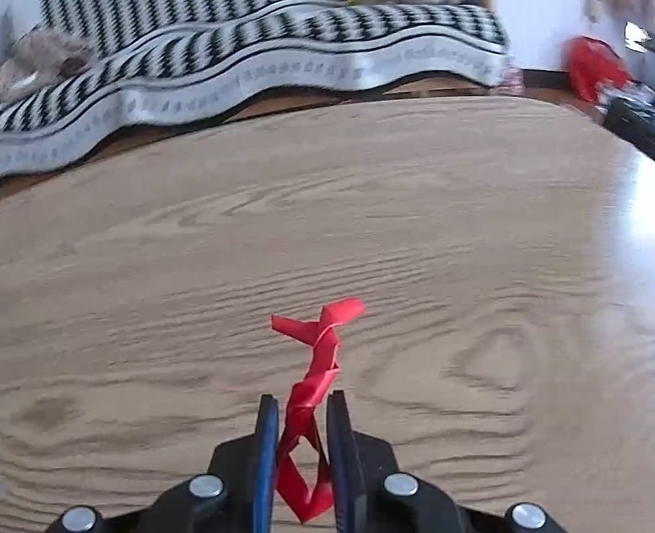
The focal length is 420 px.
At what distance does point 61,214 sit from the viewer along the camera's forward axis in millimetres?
384

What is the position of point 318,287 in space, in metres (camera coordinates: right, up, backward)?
(-0.005, -0.013, -0.255)

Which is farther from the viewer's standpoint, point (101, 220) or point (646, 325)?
point (101, 220)

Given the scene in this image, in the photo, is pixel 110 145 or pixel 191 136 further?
pixel 110 145

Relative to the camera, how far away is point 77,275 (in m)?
0.295

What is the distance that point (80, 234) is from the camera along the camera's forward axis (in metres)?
0.343

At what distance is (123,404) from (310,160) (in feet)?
0.896

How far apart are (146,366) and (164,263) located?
95mm

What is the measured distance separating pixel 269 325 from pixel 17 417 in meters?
0.178

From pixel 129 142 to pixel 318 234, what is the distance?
918 mm

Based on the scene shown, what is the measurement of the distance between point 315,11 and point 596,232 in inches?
41.08

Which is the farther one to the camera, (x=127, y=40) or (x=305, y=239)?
(x=127, y=40)

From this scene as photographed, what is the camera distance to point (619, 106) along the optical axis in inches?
38.69

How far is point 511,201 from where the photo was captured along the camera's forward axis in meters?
0.309

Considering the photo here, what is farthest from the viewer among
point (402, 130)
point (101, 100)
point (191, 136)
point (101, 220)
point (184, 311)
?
point (101, 100)

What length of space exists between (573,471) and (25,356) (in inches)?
13.53

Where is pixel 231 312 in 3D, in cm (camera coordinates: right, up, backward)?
(-5.8, -2.8, -24.6)

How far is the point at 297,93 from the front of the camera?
100.7 centimetres

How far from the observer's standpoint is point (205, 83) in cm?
94.4

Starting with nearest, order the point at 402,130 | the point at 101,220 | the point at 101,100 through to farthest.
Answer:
the point at 101,220 → the point at 402,130 → the point at 101,100

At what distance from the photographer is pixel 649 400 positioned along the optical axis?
0.544ft

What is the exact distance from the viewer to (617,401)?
170 millimetres

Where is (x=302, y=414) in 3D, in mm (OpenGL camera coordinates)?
(-7, -41, -110)
